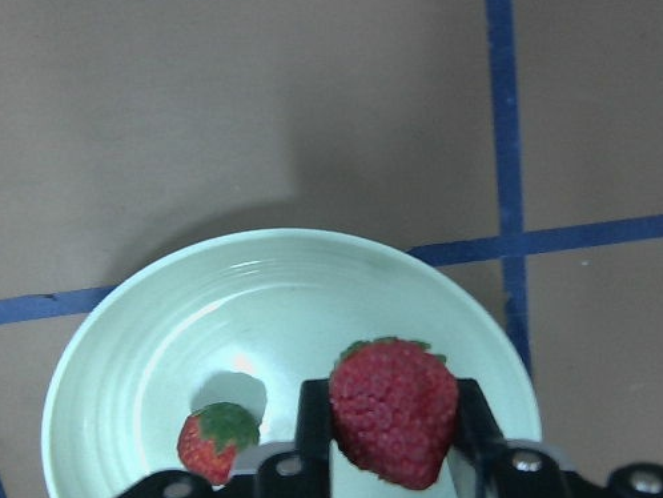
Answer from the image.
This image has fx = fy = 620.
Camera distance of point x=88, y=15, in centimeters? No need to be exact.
approx. 22 centimeters

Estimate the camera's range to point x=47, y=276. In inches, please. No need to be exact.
approx. 10 inches

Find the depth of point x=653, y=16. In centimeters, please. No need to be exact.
approx. 23 centimeters

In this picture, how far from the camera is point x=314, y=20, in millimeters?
approx. 226 millimeters

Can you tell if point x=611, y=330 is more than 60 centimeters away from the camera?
no

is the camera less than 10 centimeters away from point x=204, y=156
no

